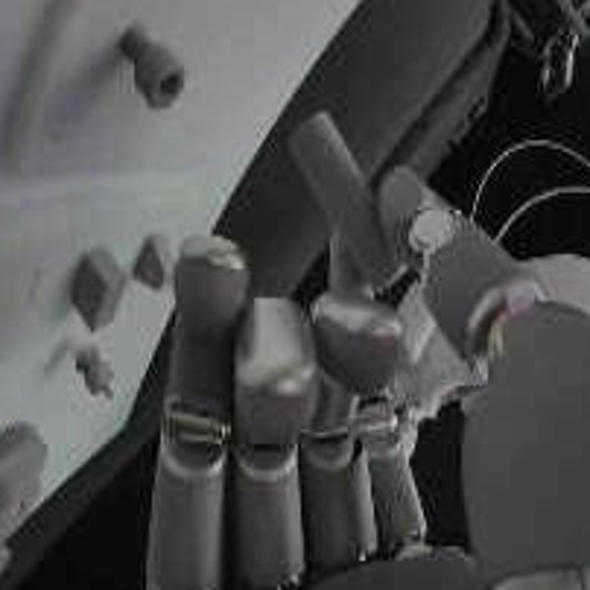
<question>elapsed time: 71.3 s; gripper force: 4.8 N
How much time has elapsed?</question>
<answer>71.3 s</answer>
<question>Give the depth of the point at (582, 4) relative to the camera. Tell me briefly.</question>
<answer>780 millimeters from the camera.</answer>
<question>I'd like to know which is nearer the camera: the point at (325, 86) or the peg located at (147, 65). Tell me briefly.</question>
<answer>Going with the peg located at (147, 65).</answer>
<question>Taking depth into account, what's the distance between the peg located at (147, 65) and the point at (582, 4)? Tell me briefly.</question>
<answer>Best guess: 1213 millimeters.</answer>
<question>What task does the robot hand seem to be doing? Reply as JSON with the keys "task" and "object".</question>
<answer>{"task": "holding a small part in its fingers", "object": "grey rod-like piece"}</answer>
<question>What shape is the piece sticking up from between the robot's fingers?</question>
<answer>A straight, rod-like shape</answer>
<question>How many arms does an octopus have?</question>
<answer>Eight</answer>
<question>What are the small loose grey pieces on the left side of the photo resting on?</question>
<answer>They are resting on a pale, light-coloured surface.</answer>
